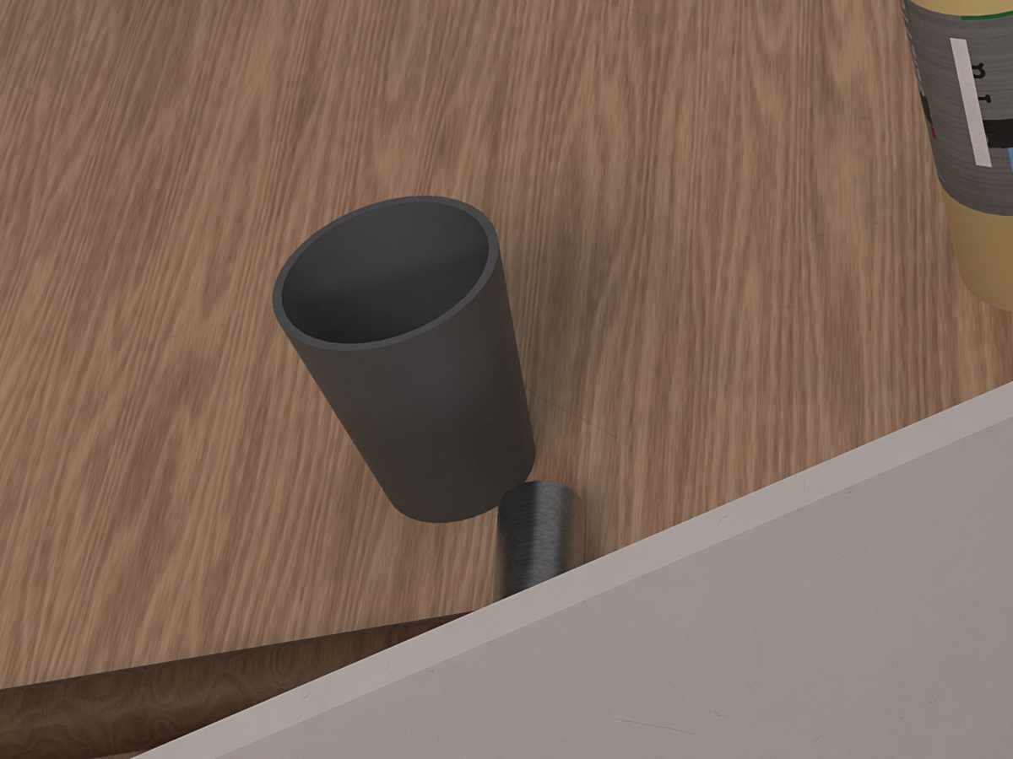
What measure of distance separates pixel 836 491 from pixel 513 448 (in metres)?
0.217

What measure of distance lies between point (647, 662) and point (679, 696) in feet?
0.053

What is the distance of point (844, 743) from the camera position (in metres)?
0.747

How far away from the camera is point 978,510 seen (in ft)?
2.342

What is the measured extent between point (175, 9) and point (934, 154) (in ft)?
1.321

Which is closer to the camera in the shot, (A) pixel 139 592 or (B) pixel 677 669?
(B) pixel 677 669

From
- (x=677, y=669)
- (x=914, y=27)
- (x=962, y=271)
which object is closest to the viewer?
(x=677, y=669)

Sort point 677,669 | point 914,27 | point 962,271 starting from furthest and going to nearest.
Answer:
point 962,271 → point 914,27 → point 677,669

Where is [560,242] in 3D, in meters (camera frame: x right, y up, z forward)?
(0.019, 0.047, 0.999)

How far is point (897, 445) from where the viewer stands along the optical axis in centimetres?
70.2

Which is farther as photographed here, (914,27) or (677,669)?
(914,27)

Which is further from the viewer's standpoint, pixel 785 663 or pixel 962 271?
pixel 962 271

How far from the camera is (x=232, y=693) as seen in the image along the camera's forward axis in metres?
0.844

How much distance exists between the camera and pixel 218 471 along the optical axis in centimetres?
95.6

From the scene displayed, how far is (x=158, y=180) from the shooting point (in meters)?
1.094

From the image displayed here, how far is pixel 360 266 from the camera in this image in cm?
90.6

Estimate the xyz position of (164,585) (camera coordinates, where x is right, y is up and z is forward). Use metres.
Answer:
(-0.109, -0.065, 0.921)

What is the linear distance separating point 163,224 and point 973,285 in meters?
0.316

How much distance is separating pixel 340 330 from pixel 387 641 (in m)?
0.116

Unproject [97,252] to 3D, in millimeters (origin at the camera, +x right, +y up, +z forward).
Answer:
(-151, 47, 1069)

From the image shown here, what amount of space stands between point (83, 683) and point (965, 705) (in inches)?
10.47

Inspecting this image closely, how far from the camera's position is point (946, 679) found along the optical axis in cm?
74.5

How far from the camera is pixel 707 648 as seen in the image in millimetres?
713
